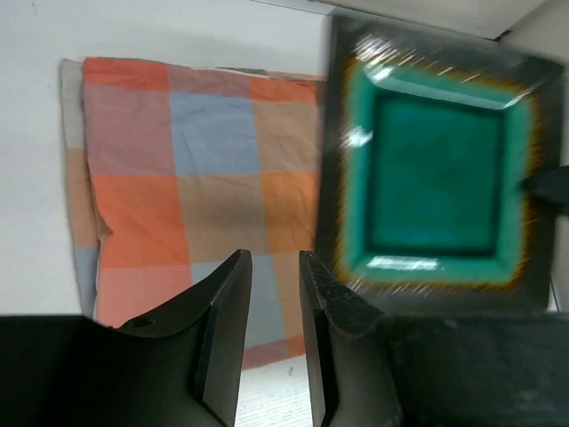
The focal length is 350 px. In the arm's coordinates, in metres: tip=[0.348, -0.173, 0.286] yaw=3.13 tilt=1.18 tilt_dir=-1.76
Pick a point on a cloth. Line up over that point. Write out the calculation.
Cloth: at (202, 155)
Spot straight below the gripper: (186, 288)
Gap right in the image ≈ 0.006 m
Gap up in the image ≈ 0.155 m
Image right, in the arm's axes = (cos(yaw), sin(yaw)) = (cos(3.13), sin(3.13)) = (-1.000, 0.012)
Image up, in the arm's axes = (-sin(yaw), cos(yaw)) = (-0.012, -1.000)
Move = gap right × image right + gap up × image up = 0.006 × (-1.000, 0.012) + 0.155 × (-0.012, -1.000) = (-0.008, -0.155) m
Goal = tip + move = (0.348, -0.173) + (-0.008, -0.155) = (0.340, -0.328) m
Length of the move = √((-0.008)² + (-0.155)²) = 0.155 m
Lined up before moving (within 0.02 m)? 0.155 ≥ 0.02, so no
